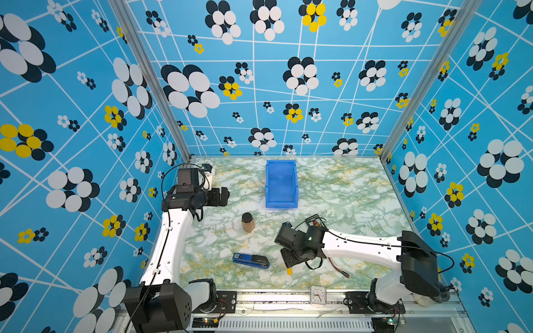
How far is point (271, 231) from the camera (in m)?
0.93
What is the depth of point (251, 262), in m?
0.81
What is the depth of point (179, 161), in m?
1.20
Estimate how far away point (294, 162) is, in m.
1.05
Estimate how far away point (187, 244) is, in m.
0.90
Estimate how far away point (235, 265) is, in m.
0.84
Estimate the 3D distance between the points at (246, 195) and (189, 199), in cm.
52.6
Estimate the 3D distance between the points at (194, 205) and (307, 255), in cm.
33.5
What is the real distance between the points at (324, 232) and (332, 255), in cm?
6.1
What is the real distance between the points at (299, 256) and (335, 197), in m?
0.48
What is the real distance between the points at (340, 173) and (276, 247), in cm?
55.8
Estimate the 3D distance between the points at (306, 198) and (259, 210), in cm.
24.6
